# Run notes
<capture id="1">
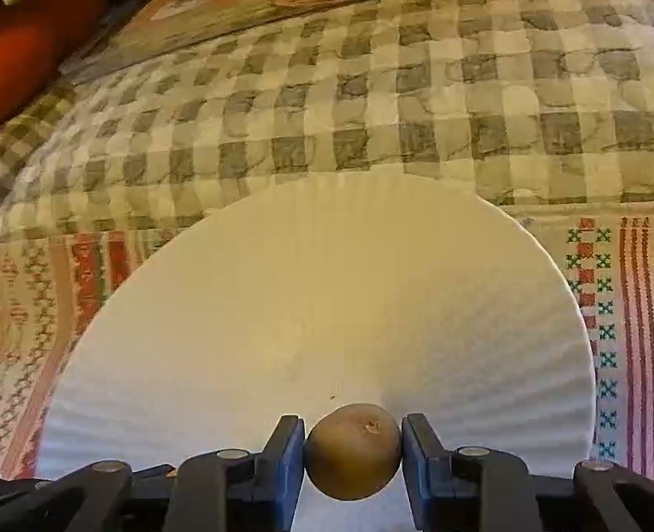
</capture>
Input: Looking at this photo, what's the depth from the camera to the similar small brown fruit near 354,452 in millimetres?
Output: The range from the camera to the similar small brown fruit near 354,452 is 124 mm.
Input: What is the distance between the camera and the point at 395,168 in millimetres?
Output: The point at 395,168 sits 240 mm from the camera.
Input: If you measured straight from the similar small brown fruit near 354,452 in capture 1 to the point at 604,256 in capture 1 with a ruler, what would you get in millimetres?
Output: Going straight from the similar small brown fruit near 354,452 in capture 1 to the point at 604,256 in capture 1 covers 142 mm.
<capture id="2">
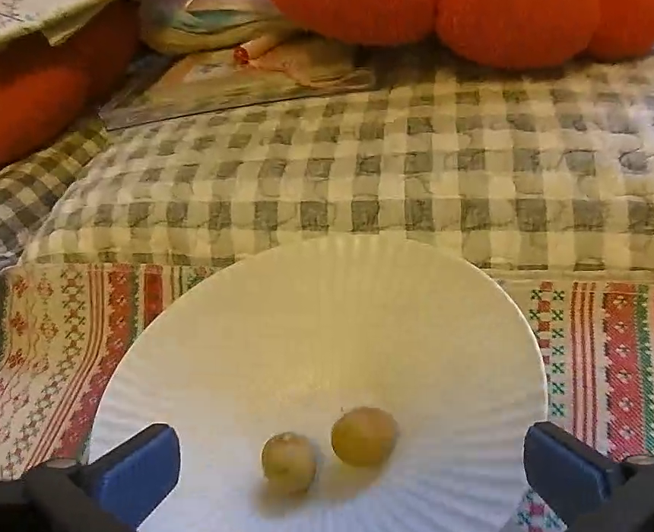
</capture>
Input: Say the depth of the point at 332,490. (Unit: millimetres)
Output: The point at 332,490 lies at roughly 240 mm from the camera.
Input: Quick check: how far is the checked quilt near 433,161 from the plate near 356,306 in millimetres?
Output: Straight-line distance, the checked quilt near 433,161 to the plate near 356,306: 94 mm.
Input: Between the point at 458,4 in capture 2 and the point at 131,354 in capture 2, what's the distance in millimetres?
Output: A string stretched from the point at 458,4 in capture 2 to the point at 131,354 in capture 2 would measure 284 mm.
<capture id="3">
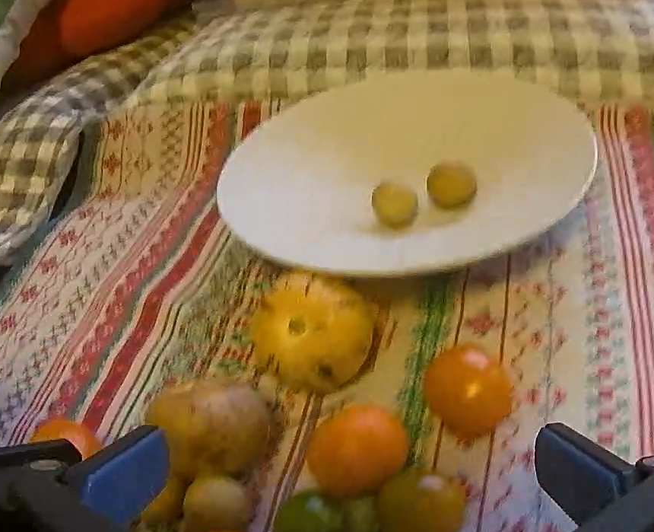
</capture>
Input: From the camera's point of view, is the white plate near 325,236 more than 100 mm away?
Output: yep
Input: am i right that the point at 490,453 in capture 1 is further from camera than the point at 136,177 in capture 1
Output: nope
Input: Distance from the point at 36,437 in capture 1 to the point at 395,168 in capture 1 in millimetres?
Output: Measured point to point, the point at 395,168 in capture 1 and the point at 36,437 in capture 1 are 238 mm apart.
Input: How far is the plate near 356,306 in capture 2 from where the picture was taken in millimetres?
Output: Relative to the camera, the plate near 356,306 in capture 2 sits at a depth of 294 mm.
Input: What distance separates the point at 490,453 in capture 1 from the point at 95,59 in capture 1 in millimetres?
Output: As the crow flies, the point at 490,453 in capture 1 to the point at 95,59 in capture 1 is 407 mm.
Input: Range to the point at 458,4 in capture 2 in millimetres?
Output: By my estimate, the point at 458,4 in capture 2 is 324 mm from the camera.
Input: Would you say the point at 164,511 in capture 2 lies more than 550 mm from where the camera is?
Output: nope
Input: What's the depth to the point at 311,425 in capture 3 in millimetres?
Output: The z-distance from the camera to the point at 311,425 in capture 3 is 238 mm.
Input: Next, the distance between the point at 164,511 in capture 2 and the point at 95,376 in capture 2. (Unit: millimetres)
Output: Measured in 3D, the distance from the point at 164,511 in capture 2 to the point at 95,376 in capture 2 is 150 mm.
